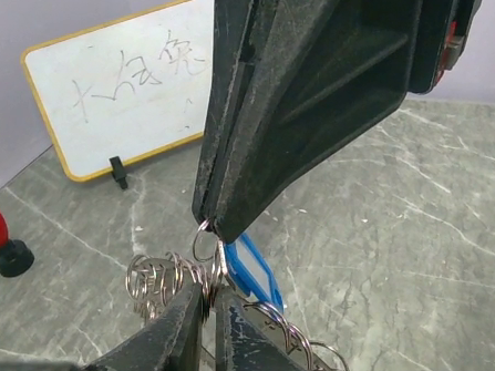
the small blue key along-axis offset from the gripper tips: 0.009 meters
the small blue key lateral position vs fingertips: 0.005 meters to the right
